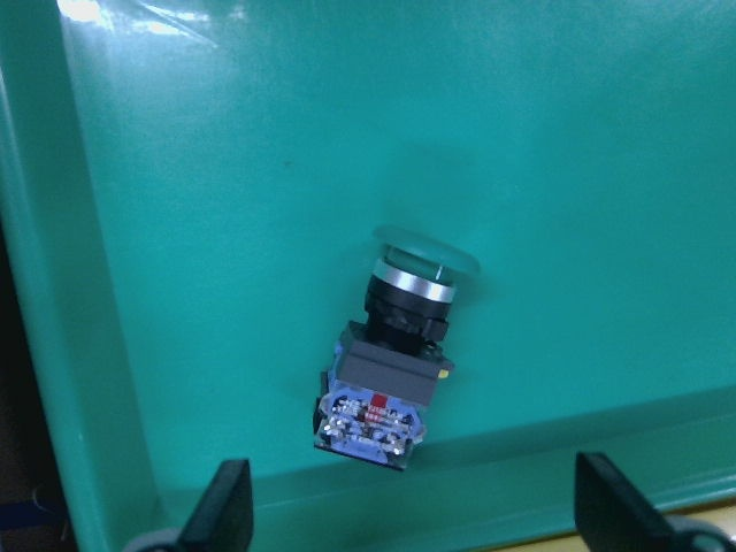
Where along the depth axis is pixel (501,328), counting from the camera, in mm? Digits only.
209
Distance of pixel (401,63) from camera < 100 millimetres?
No
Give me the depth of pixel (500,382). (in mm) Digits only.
211
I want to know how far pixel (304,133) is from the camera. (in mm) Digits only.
194
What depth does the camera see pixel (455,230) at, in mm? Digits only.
203
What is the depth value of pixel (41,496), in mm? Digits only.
196
